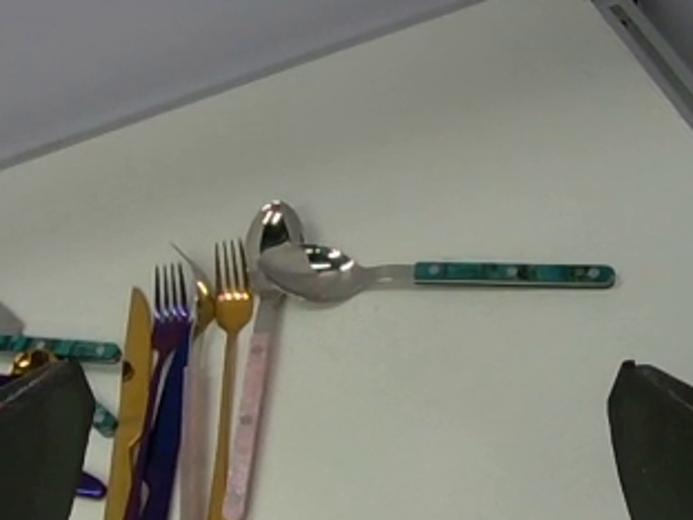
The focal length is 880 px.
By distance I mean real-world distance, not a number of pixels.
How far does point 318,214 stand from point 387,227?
0.05 metres

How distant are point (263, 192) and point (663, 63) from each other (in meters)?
0.30

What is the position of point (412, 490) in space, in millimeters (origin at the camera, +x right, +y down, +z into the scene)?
(33, 117, 445)

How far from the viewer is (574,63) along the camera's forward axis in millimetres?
619

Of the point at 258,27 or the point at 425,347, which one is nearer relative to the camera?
the point at 425,347

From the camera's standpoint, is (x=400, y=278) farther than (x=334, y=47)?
No

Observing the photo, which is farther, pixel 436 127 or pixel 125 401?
pixel 436 127

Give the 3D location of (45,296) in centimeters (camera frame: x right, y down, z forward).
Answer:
(-20.6, 2.5, 59.8)

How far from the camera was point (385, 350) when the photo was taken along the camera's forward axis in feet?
1.65

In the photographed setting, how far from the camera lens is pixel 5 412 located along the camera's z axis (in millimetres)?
117

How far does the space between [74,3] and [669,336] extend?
0.47m

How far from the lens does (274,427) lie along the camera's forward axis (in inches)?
19.24

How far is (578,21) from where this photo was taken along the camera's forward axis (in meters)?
0.65

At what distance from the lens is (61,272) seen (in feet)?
2.00

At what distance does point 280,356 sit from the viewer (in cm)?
51.8

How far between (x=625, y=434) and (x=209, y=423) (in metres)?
0.38

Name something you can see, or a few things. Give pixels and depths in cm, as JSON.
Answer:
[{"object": "teal-handled spoon", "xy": [418, 274], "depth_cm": 52.3}]

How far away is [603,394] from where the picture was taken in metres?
0.45
